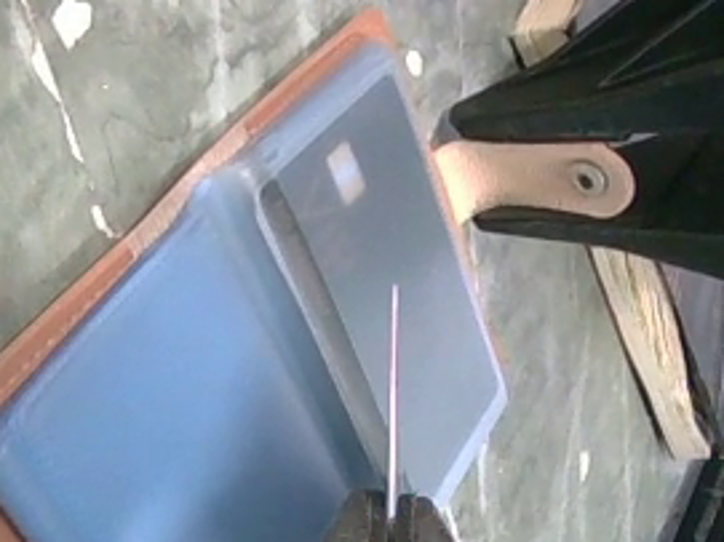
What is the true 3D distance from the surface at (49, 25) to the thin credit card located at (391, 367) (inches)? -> Roughly 3.9 inches.
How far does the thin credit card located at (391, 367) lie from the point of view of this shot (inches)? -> Roughly 8.8 inches.
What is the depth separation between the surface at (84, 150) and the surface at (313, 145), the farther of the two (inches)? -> Roughly 1.5 inches.
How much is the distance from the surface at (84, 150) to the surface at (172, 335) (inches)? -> Roughly 1.3 inches.
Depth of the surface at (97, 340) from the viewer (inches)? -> Roughly 6.4 inches.
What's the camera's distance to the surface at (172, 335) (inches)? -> Roughly 6.9 inches.
